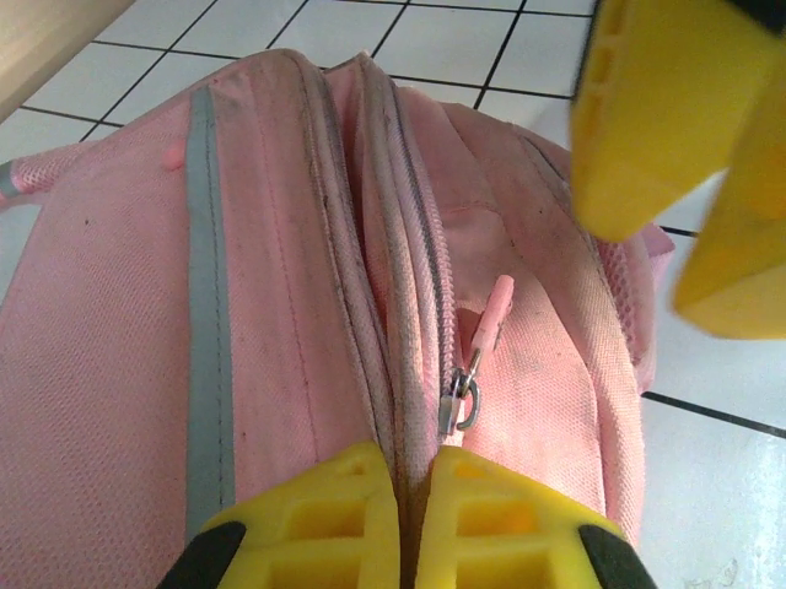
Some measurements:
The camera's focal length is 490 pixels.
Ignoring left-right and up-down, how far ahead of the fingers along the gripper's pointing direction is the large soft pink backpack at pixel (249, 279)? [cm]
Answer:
5.6 cm forward.
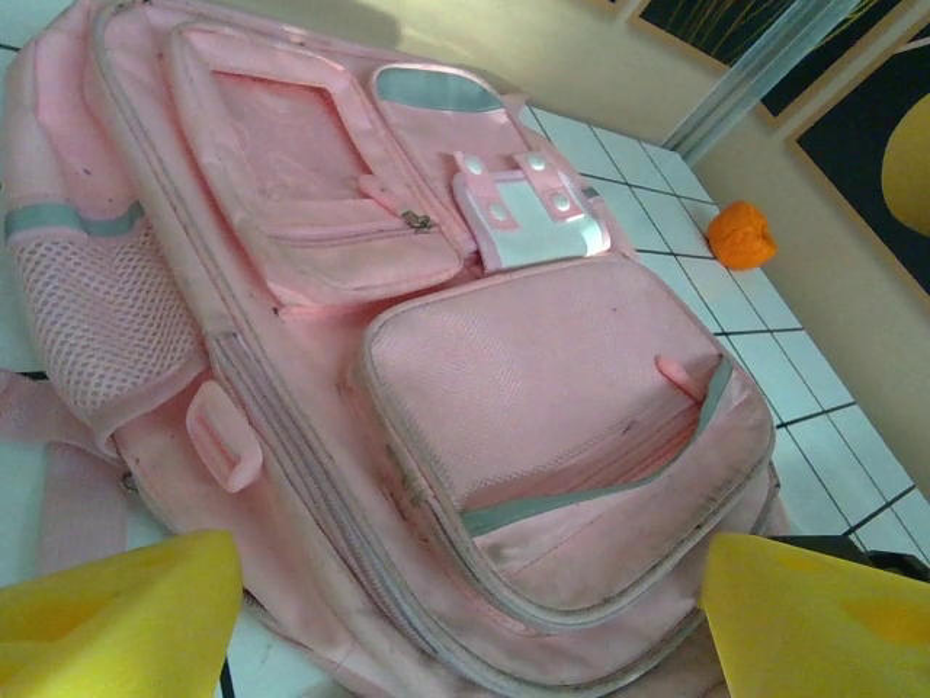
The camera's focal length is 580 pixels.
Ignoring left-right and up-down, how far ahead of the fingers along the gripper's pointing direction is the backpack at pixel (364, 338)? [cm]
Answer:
13.5 cm forward.
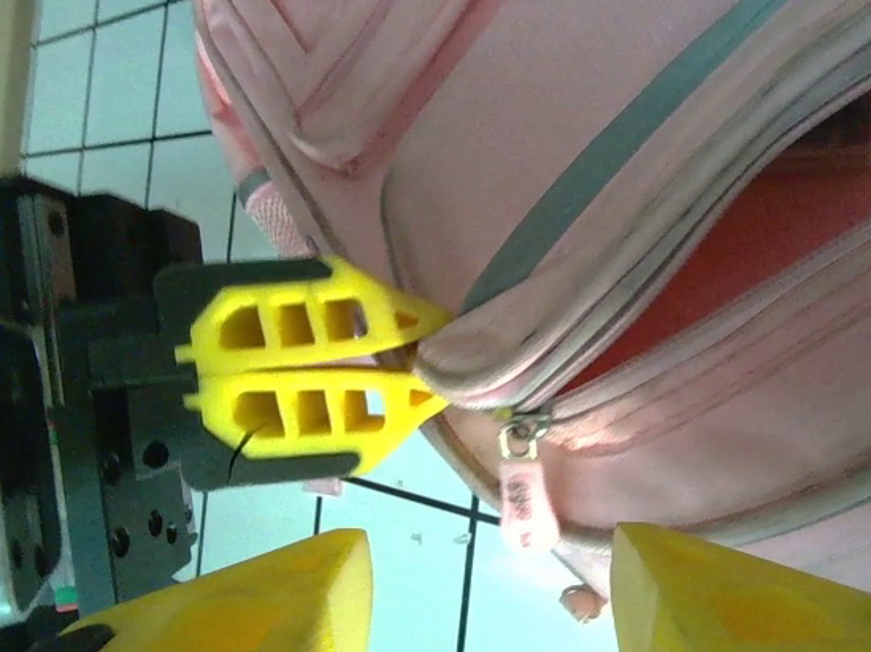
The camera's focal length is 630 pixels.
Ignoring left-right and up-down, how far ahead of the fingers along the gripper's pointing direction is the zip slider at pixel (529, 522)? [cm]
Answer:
4.1 cm forward.
